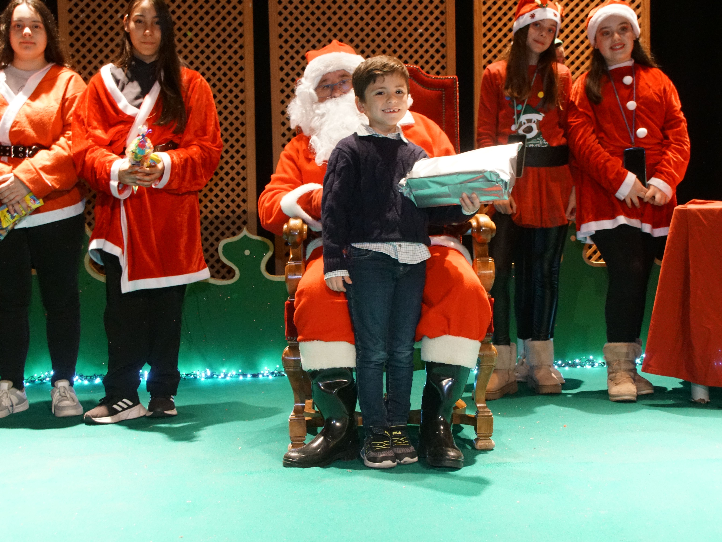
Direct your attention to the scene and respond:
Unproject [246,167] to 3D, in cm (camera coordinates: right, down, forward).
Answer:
(-69, -62, 430)

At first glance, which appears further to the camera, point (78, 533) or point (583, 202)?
point (583, 202)

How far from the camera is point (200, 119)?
312 centimetres

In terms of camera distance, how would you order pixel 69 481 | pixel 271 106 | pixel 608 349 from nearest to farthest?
pixel 69 481
pixel 608 349
pixel 271 106

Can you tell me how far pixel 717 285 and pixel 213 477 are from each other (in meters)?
2.17

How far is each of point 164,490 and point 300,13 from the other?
3.18 metres

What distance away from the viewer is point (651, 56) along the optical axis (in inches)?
139

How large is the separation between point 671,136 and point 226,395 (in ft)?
8.06

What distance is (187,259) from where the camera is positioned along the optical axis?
3093 millimetres

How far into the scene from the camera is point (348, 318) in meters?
2.38

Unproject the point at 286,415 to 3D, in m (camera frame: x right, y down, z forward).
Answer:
(-0.32, 0.63, 3.09)

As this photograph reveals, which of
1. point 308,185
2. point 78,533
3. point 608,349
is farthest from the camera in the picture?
point 608,349

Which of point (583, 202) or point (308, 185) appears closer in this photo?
point (308, 185)

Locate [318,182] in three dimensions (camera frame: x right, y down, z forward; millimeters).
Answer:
(-168, -351, 2839)

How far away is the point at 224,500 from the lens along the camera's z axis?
2.04 meters

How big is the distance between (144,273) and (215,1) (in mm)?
2024

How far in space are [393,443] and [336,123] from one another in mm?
1240

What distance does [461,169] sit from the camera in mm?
2185

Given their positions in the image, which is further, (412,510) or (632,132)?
(632,132)

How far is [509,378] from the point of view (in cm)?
335

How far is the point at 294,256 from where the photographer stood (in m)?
2.55

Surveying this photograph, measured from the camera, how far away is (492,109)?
339cm

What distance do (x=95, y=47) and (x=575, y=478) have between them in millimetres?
4092
